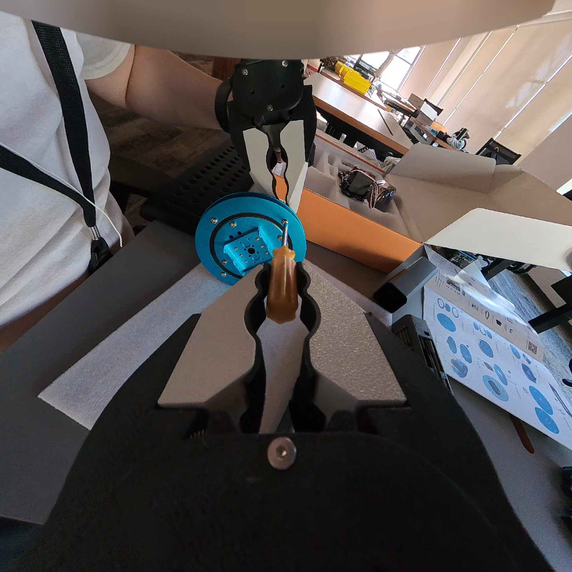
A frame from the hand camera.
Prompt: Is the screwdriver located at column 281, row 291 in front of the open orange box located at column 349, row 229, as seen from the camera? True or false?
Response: true

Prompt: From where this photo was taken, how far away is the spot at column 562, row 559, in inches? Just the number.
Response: 9.8

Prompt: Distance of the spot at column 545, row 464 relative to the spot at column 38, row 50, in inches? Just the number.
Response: 27.4

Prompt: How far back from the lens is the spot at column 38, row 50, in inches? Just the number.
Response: 7.2

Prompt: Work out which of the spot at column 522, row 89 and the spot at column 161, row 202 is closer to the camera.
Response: spot at column 161, row 202

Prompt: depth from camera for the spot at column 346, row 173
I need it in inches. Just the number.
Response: 22.1

